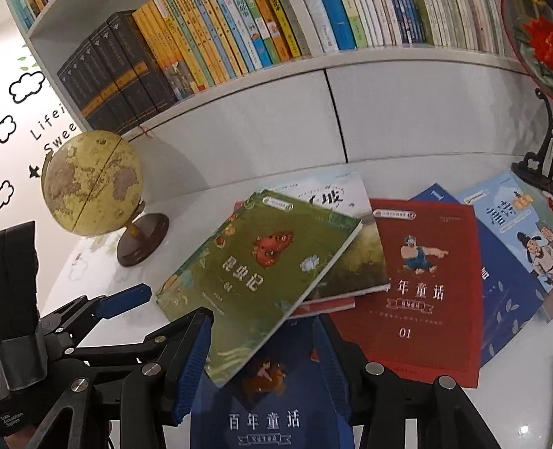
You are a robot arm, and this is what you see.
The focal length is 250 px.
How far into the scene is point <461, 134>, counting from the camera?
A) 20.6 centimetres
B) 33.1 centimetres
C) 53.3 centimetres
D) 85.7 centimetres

B

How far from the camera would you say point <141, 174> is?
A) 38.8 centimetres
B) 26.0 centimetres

A

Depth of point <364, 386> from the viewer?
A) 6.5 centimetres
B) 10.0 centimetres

A

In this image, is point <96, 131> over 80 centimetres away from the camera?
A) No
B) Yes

A

